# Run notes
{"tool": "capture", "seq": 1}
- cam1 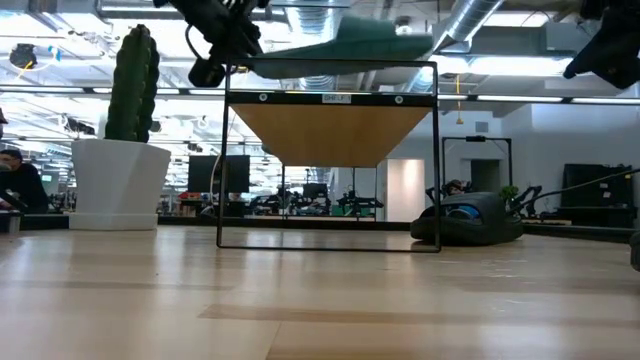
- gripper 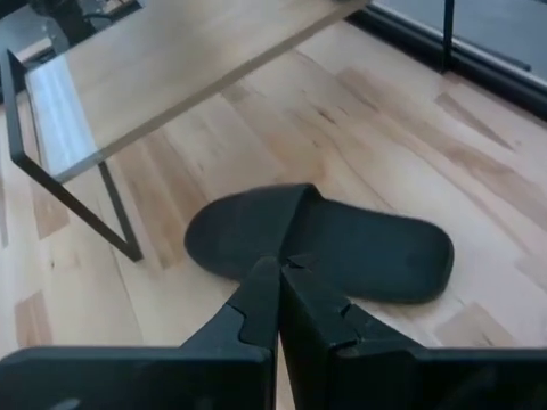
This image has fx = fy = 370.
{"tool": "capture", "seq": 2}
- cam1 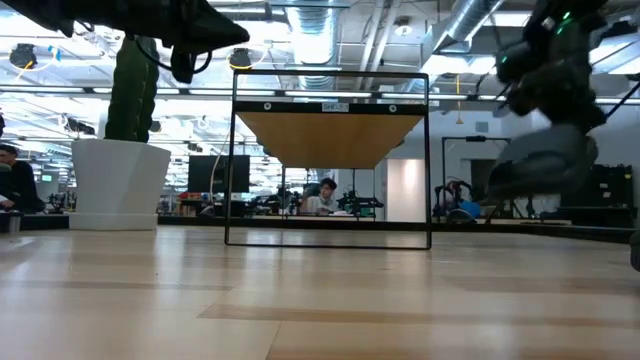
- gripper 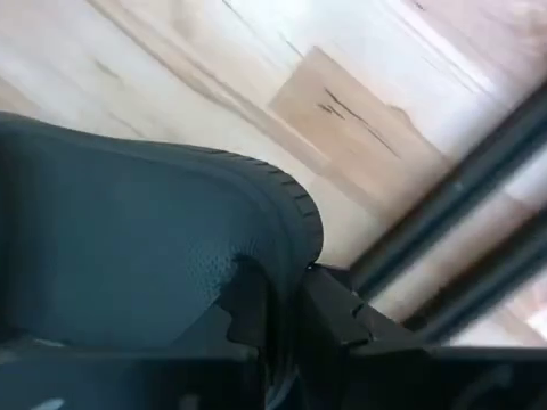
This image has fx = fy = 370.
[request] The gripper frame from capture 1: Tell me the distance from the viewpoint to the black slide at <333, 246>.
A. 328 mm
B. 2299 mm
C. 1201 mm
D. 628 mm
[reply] A
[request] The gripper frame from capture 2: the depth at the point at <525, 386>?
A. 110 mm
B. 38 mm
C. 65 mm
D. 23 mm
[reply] B
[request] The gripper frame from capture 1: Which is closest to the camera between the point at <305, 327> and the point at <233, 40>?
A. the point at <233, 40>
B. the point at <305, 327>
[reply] B
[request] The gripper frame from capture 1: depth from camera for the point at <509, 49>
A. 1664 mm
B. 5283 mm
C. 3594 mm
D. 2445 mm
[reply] A
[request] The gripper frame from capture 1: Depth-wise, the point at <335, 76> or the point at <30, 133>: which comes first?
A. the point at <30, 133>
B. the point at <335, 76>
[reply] A
